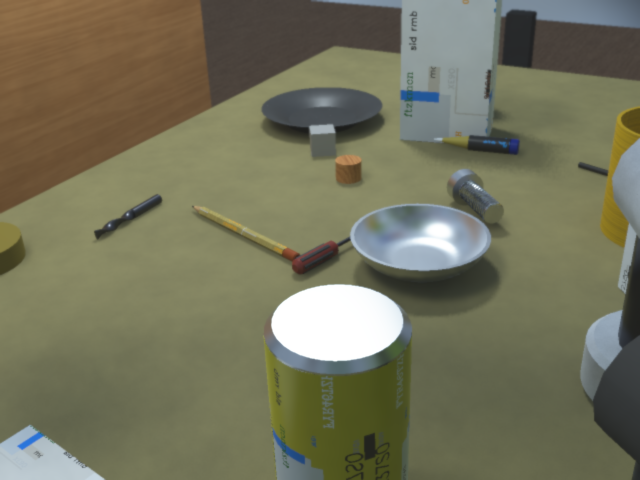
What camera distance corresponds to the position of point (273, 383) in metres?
0.338

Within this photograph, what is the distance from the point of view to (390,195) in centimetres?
73.2

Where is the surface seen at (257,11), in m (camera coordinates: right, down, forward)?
(-0.438, -1.603, 5.400)

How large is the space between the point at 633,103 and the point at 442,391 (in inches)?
23.80

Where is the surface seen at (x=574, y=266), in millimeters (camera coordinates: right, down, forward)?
(201, 21, 608)

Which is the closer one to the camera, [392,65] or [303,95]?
[303,95]

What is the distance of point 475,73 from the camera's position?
2.610 feet

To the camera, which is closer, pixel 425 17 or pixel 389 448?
pixel 389 448

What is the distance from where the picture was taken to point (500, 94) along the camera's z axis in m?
0.982

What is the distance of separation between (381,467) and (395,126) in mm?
599

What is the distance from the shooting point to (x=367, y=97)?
938 millimetres

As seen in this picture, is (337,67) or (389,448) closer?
(389,448)

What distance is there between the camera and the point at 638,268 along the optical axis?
1.409ft

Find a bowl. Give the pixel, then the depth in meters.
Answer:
[420,241], 0.643 meters

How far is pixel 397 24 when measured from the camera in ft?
16.152

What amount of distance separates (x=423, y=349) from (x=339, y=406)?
207 millimetres

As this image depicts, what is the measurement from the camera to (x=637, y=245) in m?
0.429

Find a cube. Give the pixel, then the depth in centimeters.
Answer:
(322, 140), 81.4 centimeters

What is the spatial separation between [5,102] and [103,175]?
12.61 inches
